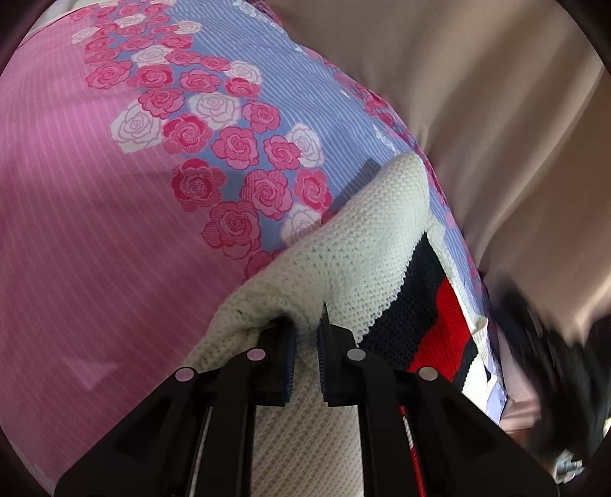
Let me know the depth of the spot at column 138, row 380. Measure in inches. No need to be exact.
Answer:
3
In this picture, how far from the camera is the spot at column 258, row 338 in inches? No need to be exact.
Answer:
4
the small knitted sweater at pixel column 344, row 260 or the spot at column 362, row 52 nearer to camera
Answer:
small knitted sweater at pixel column 344, row 260
Along the viewing direction, how far away is the spot at column 143, row 328 in inches? No need to be exact.
Answer:
4
